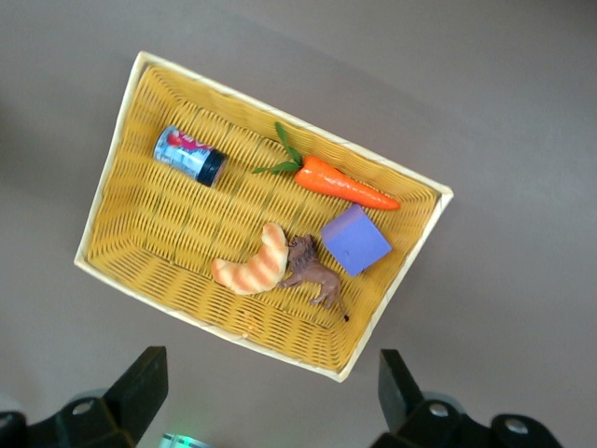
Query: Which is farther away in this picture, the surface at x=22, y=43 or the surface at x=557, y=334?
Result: the surface at x=557, y=334
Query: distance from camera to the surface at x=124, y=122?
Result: 41.4 centimeters
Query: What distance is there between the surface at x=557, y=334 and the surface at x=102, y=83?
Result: 72.6 centimeters
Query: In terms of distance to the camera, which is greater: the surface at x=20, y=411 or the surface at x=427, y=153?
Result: the surface at x=20, y=411
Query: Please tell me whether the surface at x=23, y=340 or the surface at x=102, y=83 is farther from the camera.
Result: the surface at x=23, y=340
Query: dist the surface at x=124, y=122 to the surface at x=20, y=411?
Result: 53.1 centimeters
